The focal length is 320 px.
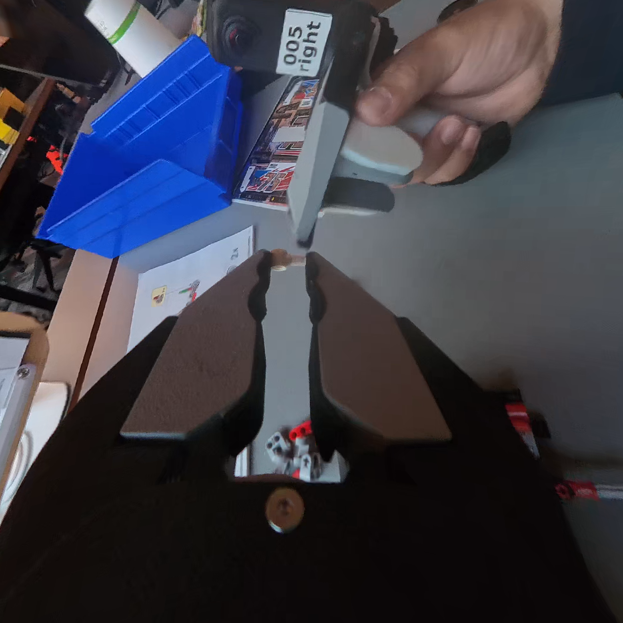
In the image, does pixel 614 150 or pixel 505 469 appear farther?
pixel 614 150

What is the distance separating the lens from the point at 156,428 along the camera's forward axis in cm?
6.5

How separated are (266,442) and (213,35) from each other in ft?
0.938

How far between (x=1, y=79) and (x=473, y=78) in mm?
4879

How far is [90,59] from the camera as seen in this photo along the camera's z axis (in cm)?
58.6

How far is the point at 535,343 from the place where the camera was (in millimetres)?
194

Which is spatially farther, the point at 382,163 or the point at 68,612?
the point at 382,163

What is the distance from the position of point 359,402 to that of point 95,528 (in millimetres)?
51

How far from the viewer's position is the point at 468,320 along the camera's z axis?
0.704 ft

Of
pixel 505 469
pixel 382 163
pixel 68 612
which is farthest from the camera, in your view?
pixel 382 163

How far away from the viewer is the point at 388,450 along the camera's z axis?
66mm

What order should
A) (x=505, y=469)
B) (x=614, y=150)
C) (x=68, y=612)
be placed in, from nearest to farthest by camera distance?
(x=68, y=612)
(x=505, y=469)
(x=614, y=150)

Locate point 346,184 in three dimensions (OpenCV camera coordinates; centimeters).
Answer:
(1.9, -7.3, 18.1)

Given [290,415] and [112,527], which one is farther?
[290,415]

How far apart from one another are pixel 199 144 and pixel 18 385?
400 millimetres

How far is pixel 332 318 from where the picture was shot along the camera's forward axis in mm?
96

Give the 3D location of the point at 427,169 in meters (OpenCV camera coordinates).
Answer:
(0.069, -0.086, 0.193)

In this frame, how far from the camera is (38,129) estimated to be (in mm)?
1506

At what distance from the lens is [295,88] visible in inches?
15.45

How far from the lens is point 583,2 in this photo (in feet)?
0.540

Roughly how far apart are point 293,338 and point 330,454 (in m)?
0.093

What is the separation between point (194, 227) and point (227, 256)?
9.7cm

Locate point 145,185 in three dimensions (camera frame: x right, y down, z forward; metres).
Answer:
(-0.184, -0.139, 0.331)
